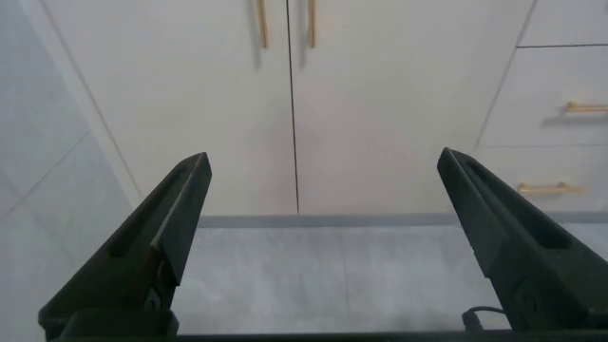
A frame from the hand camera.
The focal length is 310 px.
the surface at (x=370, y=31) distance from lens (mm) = 548
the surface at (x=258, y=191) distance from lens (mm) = 807
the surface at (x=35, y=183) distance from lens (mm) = 533
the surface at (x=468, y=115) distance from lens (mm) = 660
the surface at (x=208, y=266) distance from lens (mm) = 876
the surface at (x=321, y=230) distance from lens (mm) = 964
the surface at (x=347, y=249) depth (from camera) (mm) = 916
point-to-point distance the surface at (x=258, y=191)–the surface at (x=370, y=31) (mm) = 458
